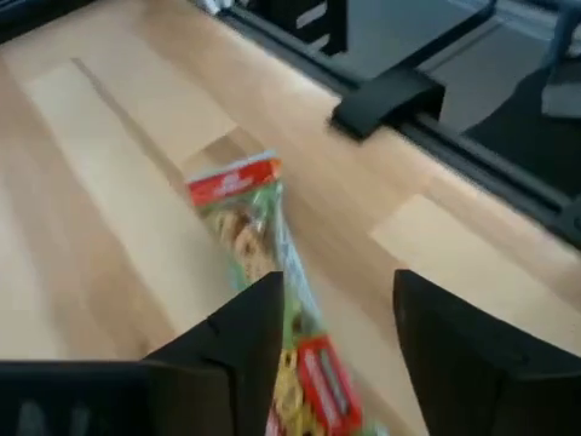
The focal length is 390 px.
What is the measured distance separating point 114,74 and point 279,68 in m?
0.121

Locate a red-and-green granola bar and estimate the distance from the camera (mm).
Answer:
(240, 216), 167 mm

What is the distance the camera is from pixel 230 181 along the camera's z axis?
0.585 feet

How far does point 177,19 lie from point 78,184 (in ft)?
0.570

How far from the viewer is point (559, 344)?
13.4cm

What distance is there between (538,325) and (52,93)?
1.057 feet

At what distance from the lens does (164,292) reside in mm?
172

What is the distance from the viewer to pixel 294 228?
182mm

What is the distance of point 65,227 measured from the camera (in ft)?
0.670

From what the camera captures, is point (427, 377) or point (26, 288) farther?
point (26, 288)

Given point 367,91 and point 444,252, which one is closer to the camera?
point 444,252

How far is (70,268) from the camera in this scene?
0.188 m

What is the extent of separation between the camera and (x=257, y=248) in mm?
153

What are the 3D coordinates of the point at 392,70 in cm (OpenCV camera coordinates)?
(5.9, -8.5, 22.4)

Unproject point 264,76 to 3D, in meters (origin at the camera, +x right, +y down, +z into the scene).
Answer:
(-0.017, -0.091, 0.256)

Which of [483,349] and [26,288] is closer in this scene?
[483,349]

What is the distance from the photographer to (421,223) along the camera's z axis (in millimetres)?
173

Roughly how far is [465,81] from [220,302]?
5.014ft
